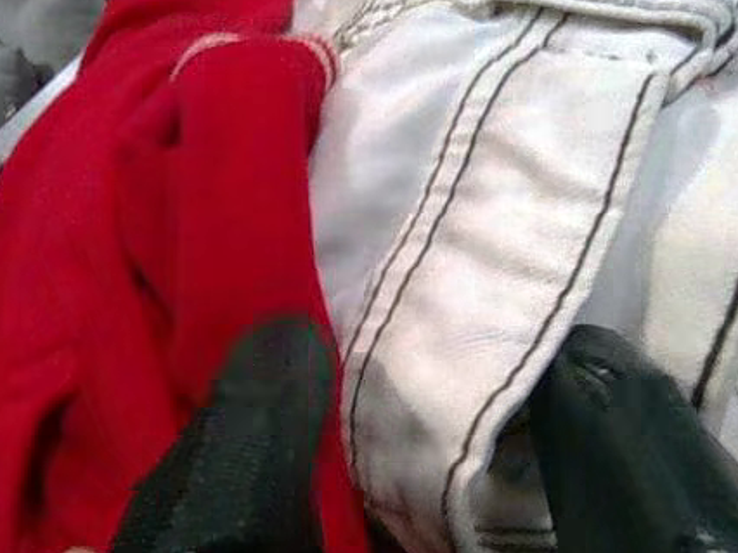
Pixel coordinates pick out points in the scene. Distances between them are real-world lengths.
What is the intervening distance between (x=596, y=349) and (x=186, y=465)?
0.05 metres

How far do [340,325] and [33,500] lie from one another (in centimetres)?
9.1

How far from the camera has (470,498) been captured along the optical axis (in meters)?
0.08

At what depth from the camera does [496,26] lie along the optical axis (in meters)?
0.13

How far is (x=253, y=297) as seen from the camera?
0.12 meters

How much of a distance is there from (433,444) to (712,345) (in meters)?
0.04

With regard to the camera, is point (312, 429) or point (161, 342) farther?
point (161, 342)

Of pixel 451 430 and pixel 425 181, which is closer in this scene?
pixel 451 430

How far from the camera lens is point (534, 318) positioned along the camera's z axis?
92mm

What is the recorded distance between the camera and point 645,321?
0.311 ft

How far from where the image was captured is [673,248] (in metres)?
0.10

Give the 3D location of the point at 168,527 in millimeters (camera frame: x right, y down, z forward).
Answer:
(-18, 22, 61)

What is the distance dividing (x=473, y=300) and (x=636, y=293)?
22 mm

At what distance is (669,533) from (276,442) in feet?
0.12

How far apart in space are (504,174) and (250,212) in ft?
0.14

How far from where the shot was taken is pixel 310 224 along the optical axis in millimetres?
122

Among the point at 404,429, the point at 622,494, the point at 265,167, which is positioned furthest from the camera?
the point at 265,167

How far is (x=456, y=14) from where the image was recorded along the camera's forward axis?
0.14 metres

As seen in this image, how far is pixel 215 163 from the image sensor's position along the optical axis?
125 mm

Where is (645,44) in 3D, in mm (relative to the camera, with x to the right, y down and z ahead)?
(46, -39, 117)

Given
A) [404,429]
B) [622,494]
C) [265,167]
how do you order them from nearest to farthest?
[622,494] < [404,429] < [265,167]

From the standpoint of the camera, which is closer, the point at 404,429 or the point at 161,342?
the point at 404,429

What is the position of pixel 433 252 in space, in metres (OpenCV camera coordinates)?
(0.010, -0.004, 0.109)
